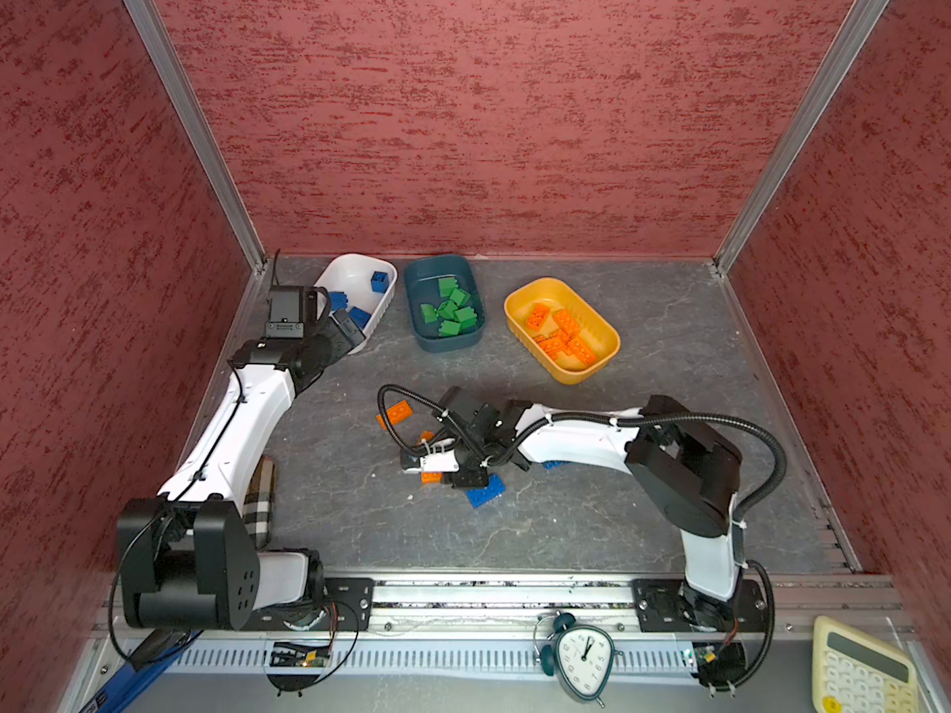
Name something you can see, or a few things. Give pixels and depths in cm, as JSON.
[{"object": "orange lego", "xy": [556, 349], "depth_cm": 104.5}, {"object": "orange lego", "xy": [572, 327], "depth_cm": 108.0}, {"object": "blue utility knife", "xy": [151, 668], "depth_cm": 69.3}, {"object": "dark teal plastic bin", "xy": [448, 313], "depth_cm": 110.4}]
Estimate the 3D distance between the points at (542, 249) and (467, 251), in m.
0.193
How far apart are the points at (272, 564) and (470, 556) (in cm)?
35.3
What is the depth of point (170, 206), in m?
0.926
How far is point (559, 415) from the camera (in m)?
0.603
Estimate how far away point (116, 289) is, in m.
0.780
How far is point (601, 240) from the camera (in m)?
1.227
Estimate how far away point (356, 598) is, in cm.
76.0
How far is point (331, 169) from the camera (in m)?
1.066
